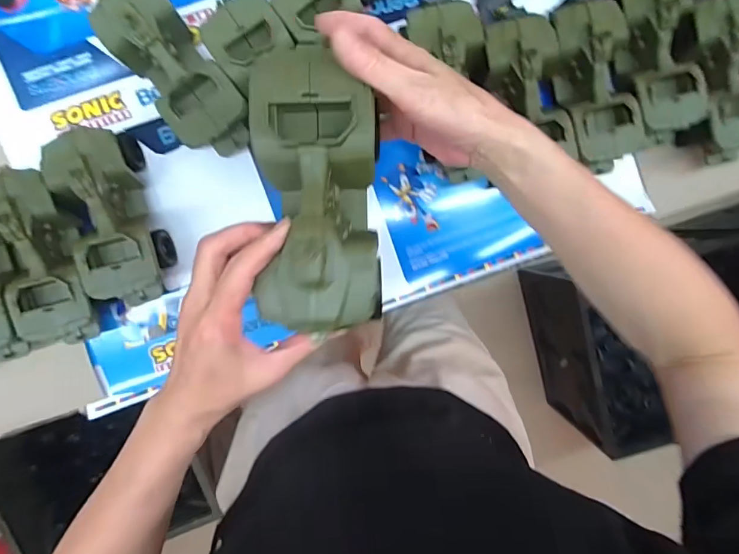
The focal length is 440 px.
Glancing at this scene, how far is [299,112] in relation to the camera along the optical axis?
294 millimetres

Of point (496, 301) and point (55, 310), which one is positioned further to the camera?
point (496, 301)

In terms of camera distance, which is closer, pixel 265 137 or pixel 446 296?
pixel 265 137

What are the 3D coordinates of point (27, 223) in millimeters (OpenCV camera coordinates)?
(-346, -54, 449)

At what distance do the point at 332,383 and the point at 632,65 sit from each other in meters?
0.51

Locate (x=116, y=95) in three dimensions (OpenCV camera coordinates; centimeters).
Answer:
(-29.0, -20.8, 50.4)

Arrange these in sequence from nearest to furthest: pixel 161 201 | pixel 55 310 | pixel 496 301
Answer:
pixel 55 310, pixel 161 201, pixel 496 301

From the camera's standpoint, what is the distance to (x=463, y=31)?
1.464 ft

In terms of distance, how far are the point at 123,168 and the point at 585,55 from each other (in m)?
0.51

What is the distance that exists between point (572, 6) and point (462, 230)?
0.875 feet

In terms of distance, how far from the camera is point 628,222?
27.8 cm

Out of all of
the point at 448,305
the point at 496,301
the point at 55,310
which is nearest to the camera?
the point at 55,310

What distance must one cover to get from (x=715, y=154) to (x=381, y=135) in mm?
435

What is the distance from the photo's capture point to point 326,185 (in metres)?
0.29

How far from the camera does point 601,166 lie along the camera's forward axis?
0.50 metres

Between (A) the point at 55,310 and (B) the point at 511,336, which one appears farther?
(B) the point at 511,336

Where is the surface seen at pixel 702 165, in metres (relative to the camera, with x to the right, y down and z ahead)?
(0.409, -0.137, 0.526)

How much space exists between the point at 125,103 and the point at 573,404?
1147 mm

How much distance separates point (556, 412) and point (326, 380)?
96.6cm

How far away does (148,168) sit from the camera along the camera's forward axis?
514 millimetres

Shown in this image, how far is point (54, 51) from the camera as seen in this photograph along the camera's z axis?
498 millimetres

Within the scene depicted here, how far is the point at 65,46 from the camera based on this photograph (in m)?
0.50

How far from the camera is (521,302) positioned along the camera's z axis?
1.27 m
